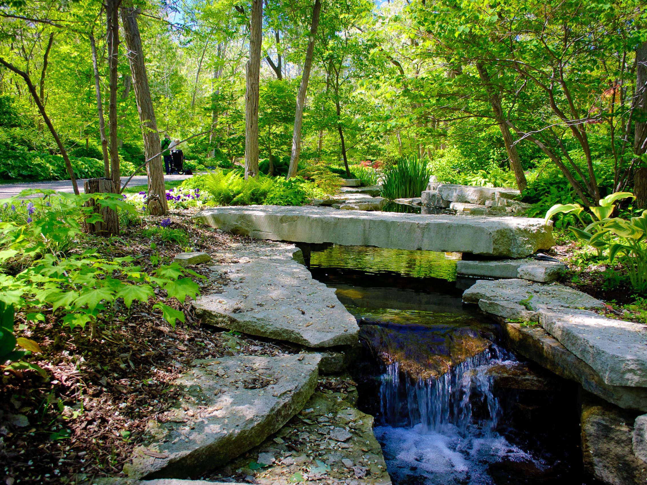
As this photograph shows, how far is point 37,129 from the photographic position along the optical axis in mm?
15380

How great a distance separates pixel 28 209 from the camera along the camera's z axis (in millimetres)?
3594

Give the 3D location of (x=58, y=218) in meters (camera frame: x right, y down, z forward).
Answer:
(-2.05, -0.19, 3.30)

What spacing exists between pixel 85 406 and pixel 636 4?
652 cm

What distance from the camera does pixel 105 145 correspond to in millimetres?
4460

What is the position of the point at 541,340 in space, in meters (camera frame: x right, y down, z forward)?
(1.67, 0.75, 3.12)

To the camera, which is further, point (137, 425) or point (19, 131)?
point (19, 131)

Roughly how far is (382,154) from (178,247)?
48.6ft

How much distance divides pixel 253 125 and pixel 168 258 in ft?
16.1

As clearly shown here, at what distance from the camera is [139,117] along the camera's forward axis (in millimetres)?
6047

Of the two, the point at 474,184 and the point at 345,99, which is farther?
the point at 345,99

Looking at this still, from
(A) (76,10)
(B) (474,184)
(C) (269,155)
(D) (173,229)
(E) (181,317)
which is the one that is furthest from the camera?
(C) (269,155)

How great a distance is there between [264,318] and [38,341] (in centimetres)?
140

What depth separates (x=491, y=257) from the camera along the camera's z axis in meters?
5.13

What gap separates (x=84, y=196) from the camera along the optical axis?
2.84 metres

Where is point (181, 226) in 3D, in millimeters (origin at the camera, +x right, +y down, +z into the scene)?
(-1822, -205, 5436)

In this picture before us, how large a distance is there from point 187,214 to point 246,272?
2.58 metres

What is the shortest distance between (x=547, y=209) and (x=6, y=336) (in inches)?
297

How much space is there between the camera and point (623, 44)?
464 centimetres

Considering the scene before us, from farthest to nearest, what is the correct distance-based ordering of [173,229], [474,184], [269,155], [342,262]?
[269,155] > [474,184] > [342,262] > [173,229]

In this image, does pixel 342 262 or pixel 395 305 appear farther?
pixel 342 262

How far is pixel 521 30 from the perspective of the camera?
521 centimetres

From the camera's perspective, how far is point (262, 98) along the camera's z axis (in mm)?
13005
